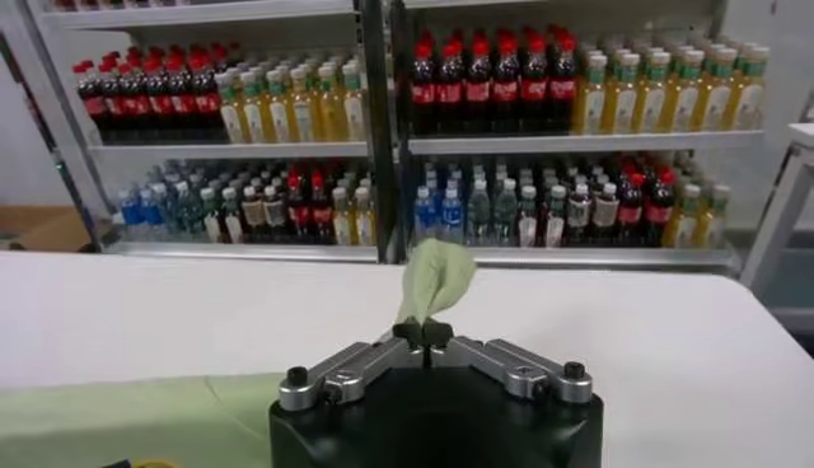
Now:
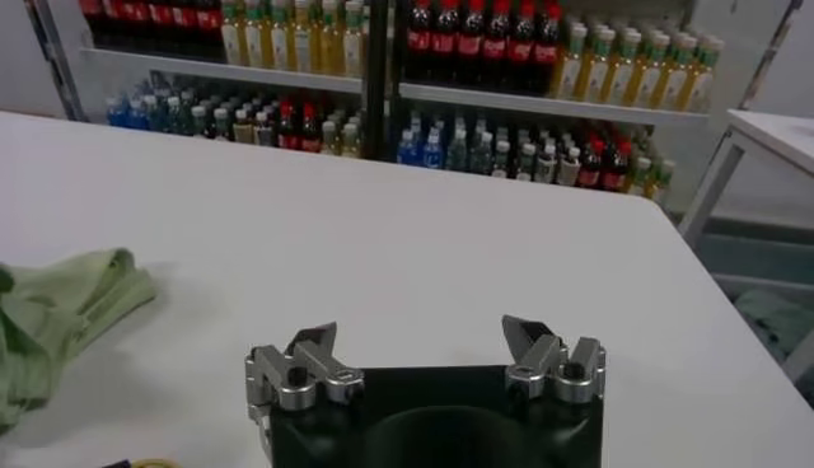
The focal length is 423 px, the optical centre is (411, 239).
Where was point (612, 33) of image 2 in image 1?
[636, 57]
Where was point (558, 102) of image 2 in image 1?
[584, 138]
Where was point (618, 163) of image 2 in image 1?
[662, 194]
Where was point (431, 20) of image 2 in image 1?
[434, 72]
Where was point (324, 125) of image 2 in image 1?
[335, 192]
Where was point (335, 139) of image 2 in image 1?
[347, 204]
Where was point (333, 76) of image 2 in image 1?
[338, 142]
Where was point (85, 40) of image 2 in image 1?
[94, 138]
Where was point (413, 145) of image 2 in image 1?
[431, 202]
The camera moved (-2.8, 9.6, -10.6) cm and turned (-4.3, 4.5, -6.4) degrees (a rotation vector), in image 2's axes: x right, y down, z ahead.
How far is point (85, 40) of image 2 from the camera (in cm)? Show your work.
Same point in image 1: (94, 138)
Lens distortion: small
Corrected for the turn = (94, 138) rotated by (4.3, -4.5, 6.4) degrees = (46, 56)
Parallax in x = 46 - 85 = -39 px
Pixels from centre = 46 - 411 = -365 px
Depth = (focal length · move right - pixels from centre · move ahead) / parallax = (423 · (-2.8) - (-365) · (-10.6)) / (-39) = (-1184.4 - 3869) / (-39) = -5053.4 / (-39) = 129.6 cm
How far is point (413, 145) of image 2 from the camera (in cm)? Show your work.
Same point in image 1: (431, 202)
Lens distortion: small
Corrected for the turn = (431, 202) rotated by (4.3, -4.5, 6.4) degrees = (404, 170)
Parallax in y = 170 - 145 = 25 px
Pixels from centre = 170 - 239 = -69 px
Depth = (focal length · move down - pixels from centre · move ahead) / parallax = (423 · 9.6 - (-69) · (-10.6)) / 25 = (4060.8 - 731.4) / 25 = 3329.4 / 25 = 133.2 cm
